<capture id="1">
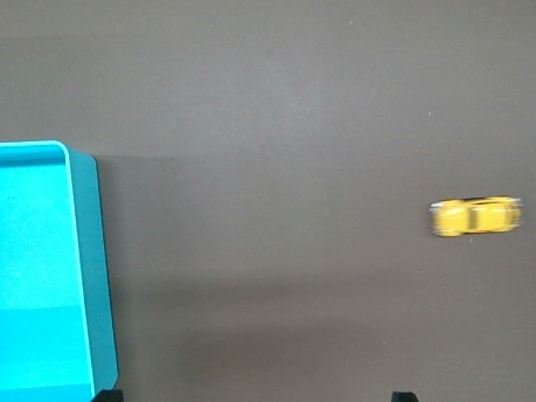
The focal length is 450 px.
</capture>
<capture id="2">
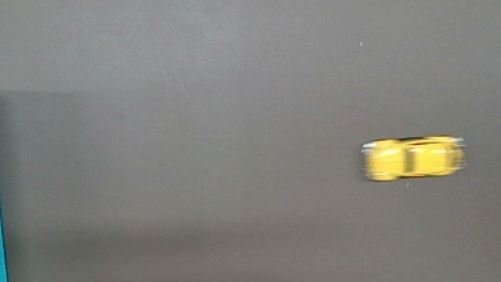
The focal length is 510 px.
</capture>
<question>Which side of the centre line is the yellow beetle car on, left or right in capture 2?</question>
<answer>Right.</answer>
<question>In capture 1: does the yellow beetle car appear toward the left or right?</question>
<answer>Right.</answer>
